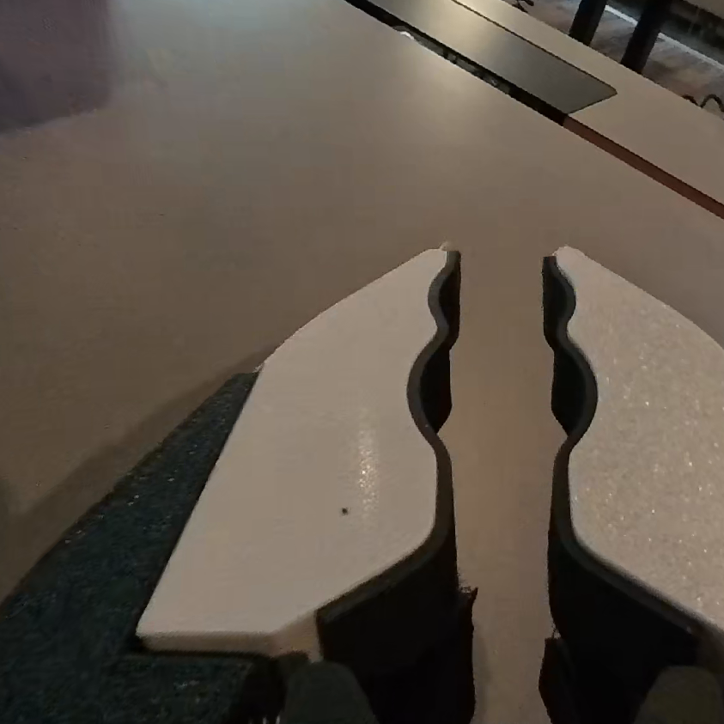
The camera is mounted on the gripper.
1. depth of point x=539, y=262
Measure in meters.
Close to 0.296 meters.
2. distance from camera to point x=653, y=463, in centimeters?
7.5 centimeters.
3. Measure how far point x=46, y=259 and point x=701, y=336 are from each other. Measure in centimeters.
Around 21.0 centimeters.
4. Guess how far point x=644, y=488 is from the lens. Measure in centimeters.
Point x=644, y=488 sits about 7.3 centimeters away.
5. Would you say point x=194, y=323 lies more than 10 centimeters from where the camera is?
yes
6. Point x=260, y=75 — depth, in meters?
Maybe 0.368 meters.
